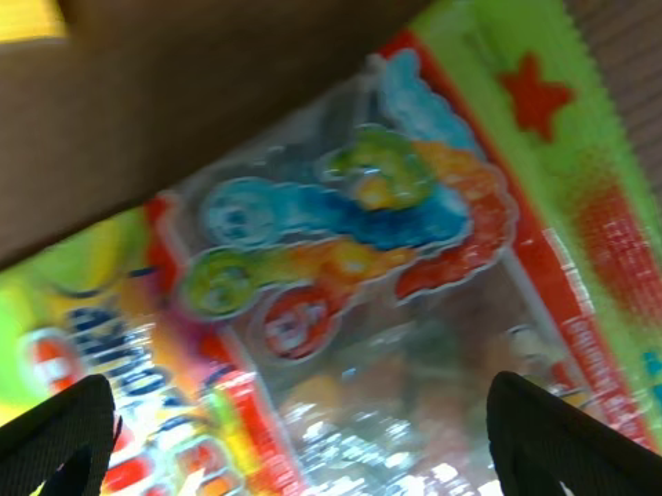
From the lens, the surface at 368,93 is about 11.1 cm away.
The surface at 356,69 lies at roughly 11.2 cm from the camera.
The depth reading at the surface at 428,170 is 11.3 cm.
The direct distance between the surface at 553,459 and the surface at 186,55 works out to 11.7 cm.
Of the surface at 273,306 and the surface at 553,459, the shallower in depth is the surface at 553,459.
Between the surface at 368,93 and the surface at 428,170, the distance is 2.4 cm.
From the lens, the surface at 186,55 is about 11.1 cm away.
